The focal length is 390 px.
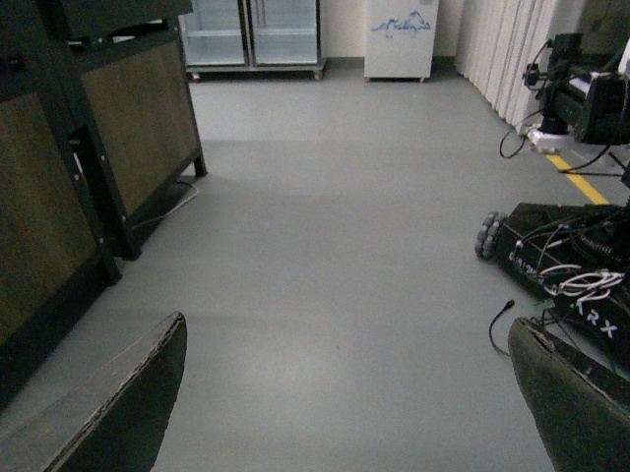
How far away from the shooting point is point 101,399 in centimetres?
6.8

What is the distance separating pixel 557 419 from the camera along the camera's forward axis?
0.08 m

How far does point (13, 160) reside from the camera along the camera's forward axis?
0.84 m

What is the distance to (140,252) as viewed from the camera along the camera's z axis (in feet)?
4.07

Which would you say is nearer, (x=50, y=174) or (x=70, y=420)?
(x=70, y=420)

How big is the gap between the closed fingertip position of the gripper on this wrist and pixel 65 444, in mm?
62

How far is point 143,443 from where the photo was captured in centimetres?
7.9

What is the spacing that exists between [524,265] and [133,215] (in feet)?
3.81

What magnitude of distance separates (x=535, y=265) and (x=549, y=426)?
100.5 cm

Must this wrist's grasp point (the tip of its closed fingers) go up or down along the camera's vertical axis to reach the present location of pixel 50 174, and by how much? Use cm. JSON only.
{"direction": "up", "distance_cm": 18.3}

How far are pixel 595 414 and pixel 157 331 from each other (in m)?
0.09

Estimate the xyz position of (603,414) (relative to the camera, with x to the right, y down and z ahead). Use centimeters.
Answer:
(5.2, 3.1, 7.0)

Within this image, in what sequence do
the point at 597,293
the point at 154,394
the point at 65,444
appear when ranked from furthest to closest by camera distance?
the point at 597,293 → the point at 154,394 → the point at 65,444

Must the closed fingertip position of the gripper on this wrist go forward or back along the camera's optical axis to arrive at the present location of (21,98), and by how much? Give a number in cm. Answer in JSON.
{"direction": "forward", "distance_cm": 75.1}

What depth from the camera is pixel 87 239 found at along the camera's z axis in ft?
3.52

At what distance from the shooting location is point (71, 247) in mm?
1014

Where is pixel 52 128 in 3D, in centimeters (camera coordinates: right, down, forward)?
(-63.7, -27.3, 94.2)

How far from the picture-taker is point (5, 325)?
821 millimetres

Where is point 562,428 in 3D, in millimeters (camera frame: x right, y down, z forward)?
(51, 39, 81)

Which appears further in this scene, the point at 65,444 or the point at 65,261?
the point at 65,261

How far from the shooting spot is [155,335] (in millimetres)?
86

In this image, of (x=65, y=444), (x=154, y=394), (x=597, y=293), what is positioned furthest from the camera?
(x=597, y=293)

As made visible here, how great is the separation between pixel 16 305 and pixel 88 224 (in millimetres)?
298

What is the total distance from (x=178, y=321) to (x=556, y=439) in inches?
3.45

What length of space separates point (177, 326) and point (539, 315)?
3.508 ft

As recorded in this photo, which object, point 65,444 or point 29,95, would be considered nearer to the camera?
point 65,444

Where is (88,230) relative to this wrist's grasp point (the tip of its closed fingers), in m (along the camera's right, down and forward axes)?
(-0.637, -0.050, 0.977)
